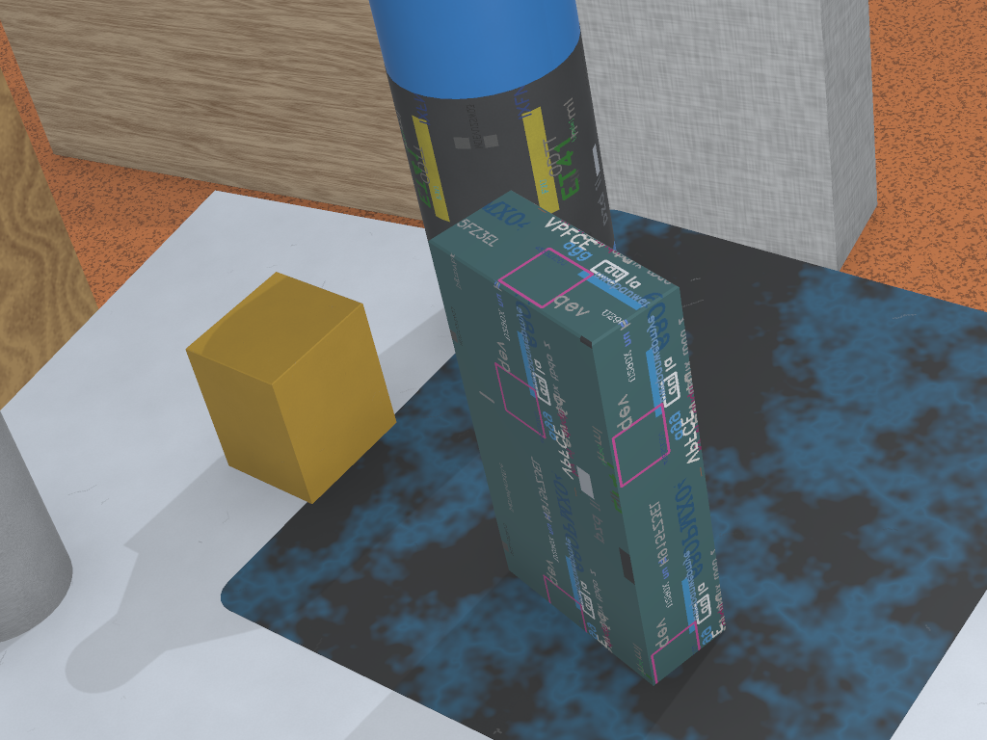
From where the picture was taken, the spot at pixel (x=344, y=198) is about 257.5cm away.
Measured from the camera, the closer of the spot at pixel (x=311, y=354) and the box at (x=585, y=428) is the box at (x=585, y=428).
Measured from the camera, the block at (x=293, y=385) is 78.3cm away.
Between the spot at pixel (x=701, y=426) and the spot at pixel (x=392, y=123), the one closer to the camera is the spot at pixel (x=701, y=426).
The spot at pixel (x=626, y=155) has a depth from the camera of 231.8cm.
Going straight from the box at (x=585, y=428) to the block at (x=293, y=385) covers 19.4cm.
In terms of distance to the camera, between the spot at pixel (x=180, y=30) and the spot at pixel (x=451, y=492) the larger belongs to the spot at pixel (x=180, y=30).
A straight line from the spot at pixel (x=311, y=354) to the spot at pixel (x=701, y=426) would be 17.8cm long.
